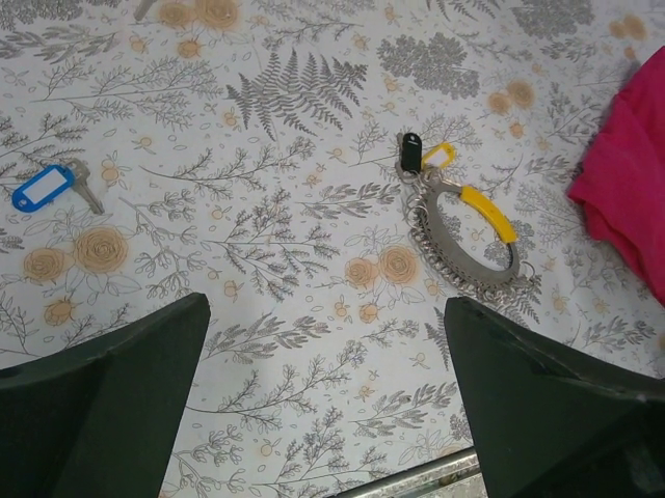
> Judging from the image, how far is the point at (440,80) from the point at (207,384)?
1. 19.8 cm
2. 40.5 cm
2.
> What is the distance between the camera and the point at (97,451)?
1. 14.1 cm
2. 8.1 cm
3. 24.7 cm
2.
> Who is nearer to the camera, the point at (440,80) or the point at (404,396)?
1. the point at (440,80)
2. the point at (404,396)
2.
